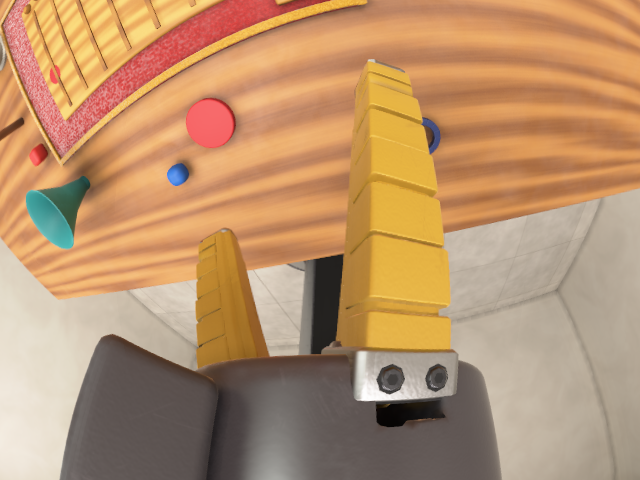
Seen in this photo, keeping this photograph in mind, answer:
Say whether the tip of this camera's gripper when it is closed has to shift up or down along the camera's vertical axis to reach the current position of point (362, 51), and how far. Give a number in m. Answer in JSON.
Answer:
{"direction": "up", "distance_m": 0.167}

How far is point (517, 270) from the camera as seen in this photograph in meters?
1.635

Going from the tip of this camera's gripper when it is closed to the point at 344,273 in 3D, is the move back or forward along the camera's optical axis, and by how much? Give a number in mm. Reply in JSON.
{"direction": "back", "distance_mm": 75}

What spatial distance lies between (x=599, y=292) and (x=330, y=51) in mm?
2503

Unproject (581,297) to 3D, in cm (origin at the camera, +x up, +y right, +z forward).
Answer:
(-50.5, 229.9, 144.5)

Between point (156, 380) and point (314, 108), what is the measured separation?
274mm

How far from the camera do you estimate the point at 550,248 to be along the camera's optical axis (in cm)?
146.5

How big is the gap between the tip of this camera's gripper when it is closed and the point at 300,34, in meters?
0.191

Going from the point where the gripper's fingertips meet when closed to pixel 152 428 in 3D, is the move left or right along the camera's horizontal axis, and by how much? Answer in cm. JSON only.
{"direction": "left", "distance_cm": 3.0}

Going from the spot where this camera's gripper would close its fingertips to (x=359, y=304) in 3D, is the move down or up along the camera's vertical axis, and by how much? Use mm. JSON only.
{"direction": "down", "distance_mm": 28}

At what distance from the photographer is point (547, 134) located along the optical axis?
239 millimetres

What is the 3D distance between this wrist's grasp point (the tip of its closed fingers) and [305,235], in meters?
0.238

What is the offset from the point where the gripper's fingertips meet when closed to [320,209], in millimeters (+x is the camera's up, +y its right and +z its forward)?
(24, -6, 204)

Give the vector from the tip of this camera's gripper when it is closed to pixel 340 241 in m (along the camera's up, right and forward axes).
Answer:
(-0.018, 0.023, 0.243)

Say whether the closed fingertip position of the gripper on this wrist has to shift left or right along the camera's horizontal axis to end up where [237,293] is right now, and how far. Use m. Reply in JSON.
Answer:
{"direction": "left", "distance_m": 0.042}

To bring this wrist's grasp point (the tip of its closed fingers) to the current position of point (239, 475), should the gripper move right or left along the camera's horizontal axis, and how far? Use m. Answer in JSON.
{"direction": "left", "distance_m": 0.019}

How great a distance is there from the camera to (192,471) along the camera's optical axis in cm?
2.4

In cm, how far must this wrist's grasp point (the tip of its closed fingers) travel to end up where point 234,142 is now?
19.9

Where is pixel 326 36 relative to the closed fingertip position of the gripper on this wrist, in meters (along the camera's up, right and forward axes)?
(0.178, -0.001, 0.058)

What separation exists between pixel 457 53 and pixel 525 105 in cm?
11.4
